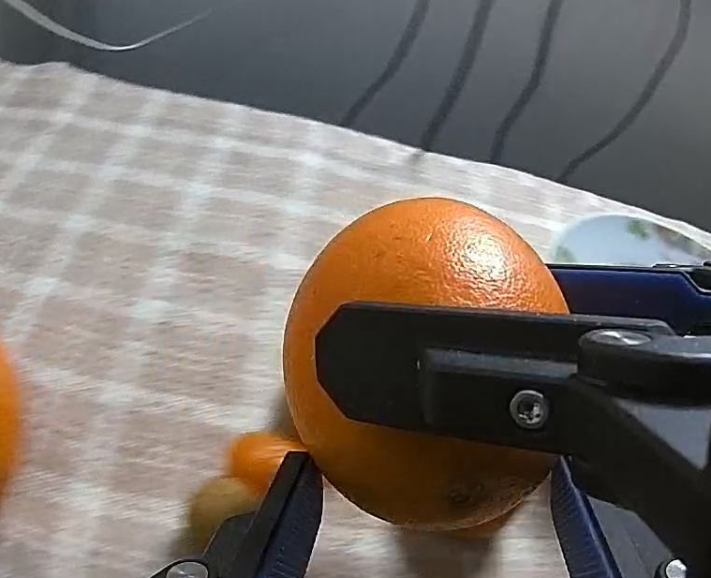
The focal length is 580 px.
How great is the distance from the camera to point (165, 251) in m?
0.237

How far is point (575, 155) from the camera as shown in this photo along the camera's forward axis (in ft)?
1.614

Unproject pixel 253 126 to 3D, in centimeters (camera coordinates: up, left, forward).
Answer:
(9.0, 5.9, 31.2)

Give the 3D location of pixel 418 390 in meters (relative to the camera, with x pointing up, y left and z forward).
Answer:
(-0.015, -0.009, 0.085)

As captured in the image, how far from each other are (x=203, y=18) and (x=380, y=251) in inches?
15.83

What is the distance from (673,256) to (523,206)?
0.094m

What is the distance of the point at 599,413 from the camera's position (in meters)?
0.063

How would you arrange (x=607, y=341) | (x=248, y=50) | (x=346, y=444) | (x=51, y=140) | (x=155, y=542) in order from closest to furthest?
1. (x=607, y=341)
2. (x=346, y=444)
3. (x=155, y=542)
4. (x=51, y=140)
5. (x=248, y=50)

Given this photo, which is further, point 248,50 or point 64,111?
point 248,50

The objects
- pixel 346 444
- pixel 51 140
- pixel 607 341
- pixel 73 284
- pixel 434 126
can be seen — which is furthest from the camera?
pixel 434 126

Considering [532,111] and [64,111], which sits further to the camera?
[532,111]

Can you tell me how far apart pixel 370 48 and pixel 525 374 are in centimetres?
42.0

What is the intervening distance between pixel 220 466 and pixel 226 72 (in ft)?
1.225

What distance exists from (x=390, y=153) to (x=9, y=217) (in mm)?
211

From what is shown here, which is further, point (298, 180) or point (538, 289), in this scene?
point (298, 180)

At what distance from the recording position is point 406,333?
86 millimetres

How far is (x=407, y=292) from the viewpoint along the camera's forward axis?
0.345ft

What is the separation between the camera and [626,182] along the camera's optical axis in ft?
1.656

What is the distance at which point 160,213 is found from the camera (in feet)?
0.824

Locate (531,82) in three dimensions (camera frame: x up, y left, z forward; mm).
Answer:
(176, -144, 448)

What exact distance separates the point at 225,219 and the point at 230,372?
0.082 m

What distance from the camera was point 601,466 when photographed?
0.208 ft

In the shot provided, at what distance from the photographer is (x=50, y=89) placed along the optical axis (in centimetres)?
29.5
